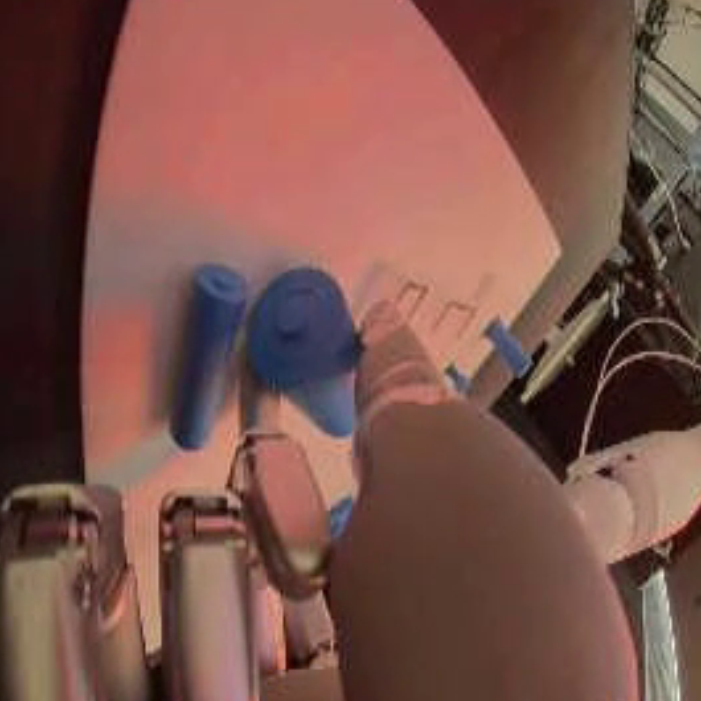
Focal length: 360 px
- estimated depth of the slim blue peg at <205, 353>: 3.6 inches
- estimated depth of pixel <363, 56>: 3.4 inches
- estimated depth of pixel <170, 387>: 4.3 inches
